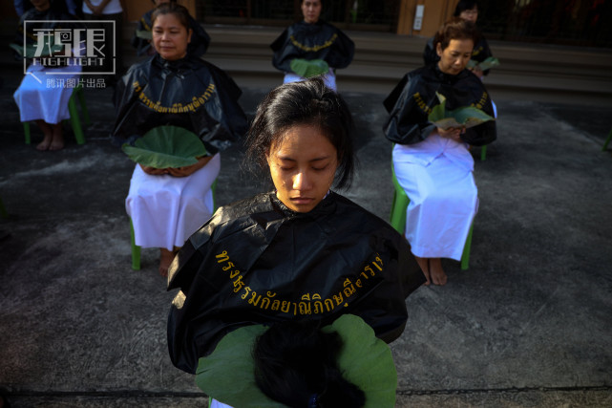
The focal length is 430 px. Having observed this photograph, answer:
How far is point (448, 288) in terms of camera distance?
271 cm

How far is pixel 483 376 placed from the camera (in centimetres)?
209

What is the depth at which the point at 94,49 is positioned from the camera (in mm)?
5496

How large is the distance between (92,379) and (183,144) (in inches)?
52.7

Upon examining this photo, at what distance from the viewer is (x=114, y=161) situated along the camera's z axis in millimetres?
4238

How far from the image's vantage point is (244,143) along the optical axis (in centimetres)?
176

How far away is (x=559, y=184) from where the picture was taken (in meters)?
4.16

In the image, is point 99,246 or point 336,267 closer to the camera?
point 336,267

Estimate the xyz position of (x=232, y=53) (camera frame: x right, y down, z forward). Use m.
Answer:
(-1.15, -2.36, 6.72)

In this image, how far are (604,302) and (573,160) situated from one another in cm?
263

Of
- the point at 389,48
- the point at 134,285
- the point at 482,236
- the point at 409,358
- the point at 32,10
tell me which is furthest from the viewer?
the point at 389,48

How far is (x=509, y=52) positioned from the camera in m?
6.63

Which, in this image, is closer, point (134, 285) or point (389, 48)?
point (134, 285)

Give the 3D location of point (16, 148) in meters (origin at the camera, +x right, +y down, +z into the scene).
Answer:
(-3.00, -0.57, 4.45)

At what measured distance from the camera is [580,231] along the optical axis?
337cm

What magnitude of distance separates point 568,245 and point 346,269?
2559 millimetres

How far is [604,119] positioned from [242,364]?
7.08m

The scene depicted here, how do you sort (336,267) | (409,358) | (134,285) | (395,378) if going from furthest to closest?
(134,285)
(409,358)
(336,267)
(395,378)

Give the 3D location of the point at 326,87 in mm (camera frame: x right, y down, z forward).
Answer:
(64, -370, 1363)

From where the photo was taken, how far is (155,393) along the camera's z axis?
6.35 ft

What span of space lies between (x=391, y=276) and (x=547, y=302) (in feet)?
5.54

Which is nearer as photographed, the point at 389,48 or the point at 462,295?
the point at 462,295

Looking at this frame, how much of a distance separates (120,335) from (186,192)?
841 mm
